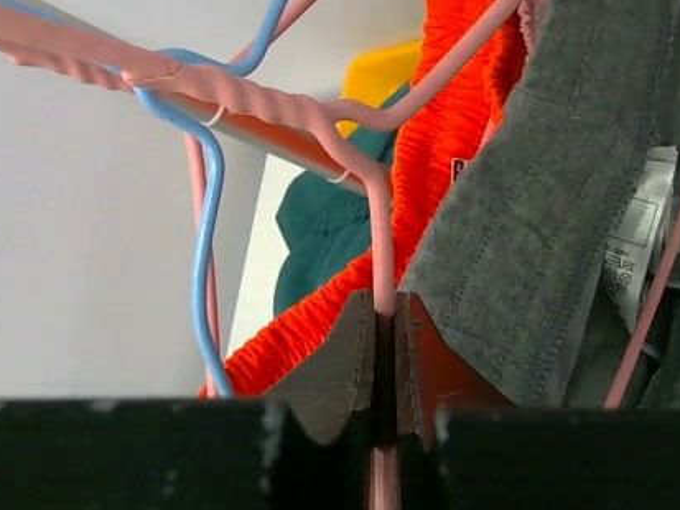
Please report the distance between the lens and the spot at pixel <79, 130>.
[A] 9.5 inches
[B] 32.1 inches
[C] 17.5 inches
[B] 32.1 inches
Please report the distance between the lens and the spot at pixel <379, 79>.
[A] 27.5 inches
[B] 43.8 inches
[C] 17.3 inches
[A] 27.5 inches
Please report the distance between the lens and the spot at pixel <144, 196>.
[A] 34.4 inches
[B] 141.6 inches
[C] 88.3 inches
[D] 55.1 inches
[A] 34.4 inches
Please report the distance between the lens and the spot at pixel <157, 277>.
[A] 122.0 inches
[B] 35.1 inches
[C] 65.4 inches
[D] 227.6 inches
[B] 35.1 inches
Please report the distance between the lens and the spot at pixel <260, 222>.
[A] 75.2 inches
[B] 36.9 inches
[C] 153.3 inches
[B] 36.9 inches
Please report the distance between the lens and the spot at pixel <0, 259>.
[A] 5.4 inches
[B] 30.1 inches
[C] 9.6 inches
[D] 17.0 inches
[B] 30.1 inches
